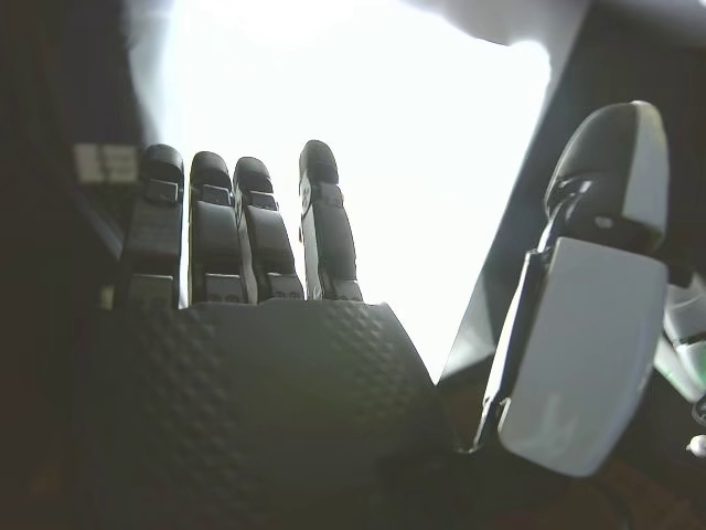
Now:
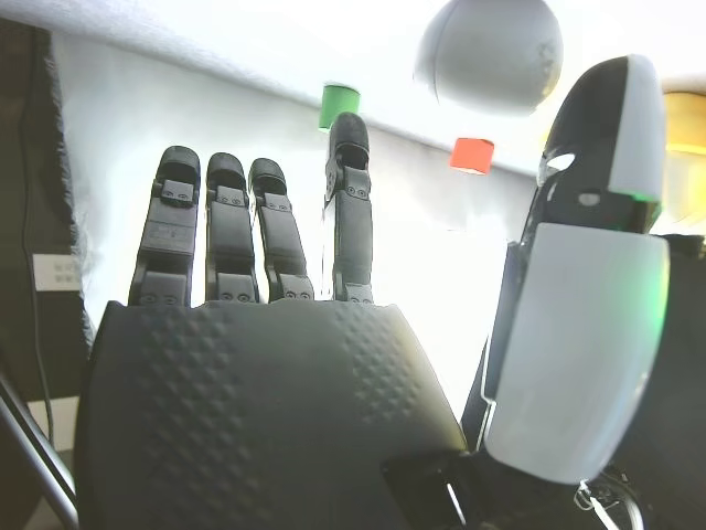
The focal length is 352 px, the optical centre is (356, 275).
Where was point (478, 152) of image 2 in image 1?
out of view
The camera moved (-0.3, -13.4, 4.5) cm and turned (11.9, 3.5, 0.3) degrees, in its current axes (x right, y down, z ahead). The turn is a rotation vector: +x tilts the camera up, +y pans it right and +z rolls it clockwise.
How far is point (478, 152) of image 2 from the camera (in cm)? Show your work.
Same point in image 1: out of view, so can't triangulate
Depth by eye ≈ 30.7 cm
